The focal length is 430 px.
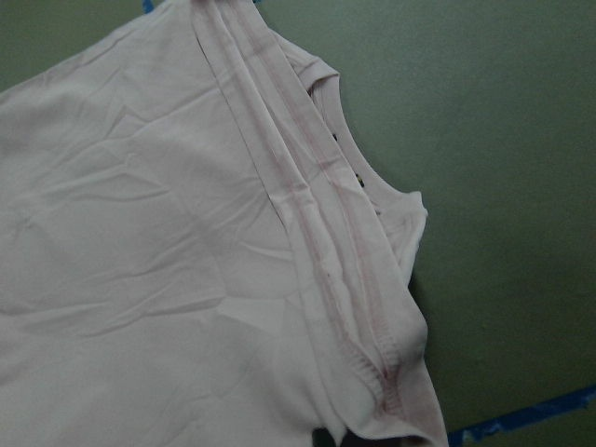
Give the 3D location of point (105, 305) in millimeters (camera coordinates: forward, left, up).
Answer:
(350, 157, -68)

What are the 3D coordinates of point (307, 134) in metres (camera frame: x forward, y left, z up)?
(0.344, -0.007, 0.070)

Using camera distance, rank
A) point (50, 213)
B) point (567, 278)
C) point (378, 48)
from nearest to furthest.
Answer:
point (567, 278) < point (378, 48) < point (50, 213)

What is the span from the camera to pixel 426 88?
340mm

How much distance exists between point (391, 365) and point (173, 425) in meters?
0.158

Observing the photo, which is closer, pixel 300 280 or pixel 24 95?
pixel 300 280

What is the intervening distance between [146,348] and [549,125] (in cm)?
34.2

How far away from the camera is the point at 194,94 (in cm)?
38.0

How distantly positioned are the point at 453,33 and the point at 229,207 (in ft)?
0.743

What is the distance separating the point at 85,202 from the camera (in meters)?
0.382

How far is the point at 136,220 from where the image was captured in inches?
14.22

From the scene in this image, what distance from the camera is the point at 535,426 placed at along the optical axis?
26.9 centimetres

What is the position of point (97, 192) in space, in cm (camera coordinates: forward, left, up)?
(38.0, 17.8, 2.6)

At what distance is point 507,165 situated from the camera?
0.312 metres

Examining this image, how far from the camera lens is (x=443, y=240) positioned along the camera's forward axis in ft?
1.015

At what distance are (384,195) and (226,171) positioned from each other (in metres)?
0.127

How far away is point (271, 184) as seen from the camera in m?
0.335

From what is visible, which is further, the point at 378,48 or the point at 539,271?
the point at 378,48

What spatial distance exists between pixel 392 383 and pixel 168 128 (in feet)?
0.896

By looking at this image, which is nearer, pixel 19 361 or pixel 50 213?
pixel 19 361

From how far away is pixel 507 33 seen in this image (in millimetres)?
335

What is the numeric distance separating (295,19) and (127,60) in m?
0.164

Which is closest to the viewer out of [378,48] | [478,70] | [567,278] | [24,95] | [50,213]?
[567,278]
